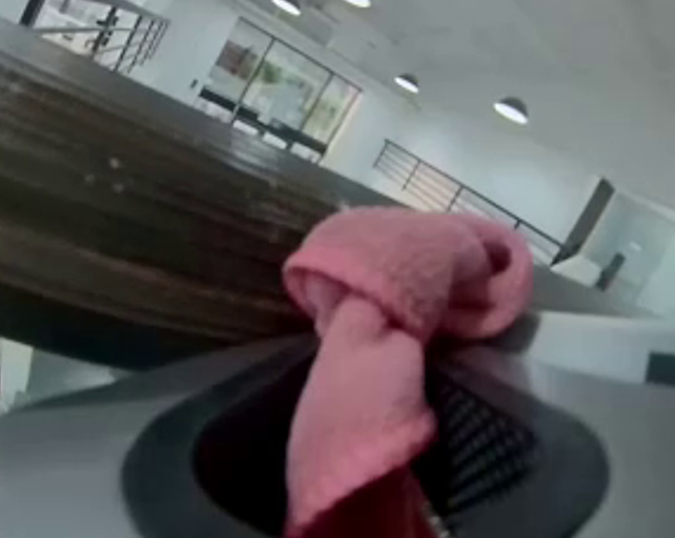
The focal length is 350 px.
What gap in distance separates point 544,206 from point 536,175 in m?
0.597

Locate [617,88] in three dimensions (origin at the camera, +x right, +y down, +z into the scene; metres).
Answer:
(4.121, -2.337, 3.840)

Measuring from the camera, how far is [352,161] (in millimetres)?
8377

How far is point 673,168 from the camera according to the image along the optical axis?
343.1cm

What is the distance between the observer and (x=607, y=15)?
2671mm

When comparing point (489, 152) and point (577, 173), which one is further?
point (489, 152)

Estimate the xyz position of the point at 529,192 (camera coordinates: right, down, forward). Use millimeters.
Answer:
(3301, -1167, 5527)

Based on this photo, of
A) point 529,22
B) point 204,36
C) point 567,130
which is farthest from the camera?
point 204,36

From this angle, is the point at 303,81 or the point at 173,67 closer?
the point at 173,67

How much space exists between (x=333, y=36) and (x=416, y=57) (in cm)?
251.5

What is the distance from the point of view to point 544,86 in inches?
192.00

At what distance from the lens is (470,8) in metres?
4.025

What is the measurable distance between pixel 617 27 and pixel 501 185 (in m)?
3.399

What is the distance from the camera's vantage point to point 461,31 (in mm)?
4808

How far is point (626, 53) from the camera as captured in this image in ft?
10.058

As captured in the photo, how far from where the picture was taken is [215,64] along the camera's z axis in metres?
6.216

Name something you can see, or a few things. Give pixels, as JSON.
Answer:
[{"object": "cloth", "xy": [383, 378]}]

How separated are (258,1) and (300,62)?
170.4cm
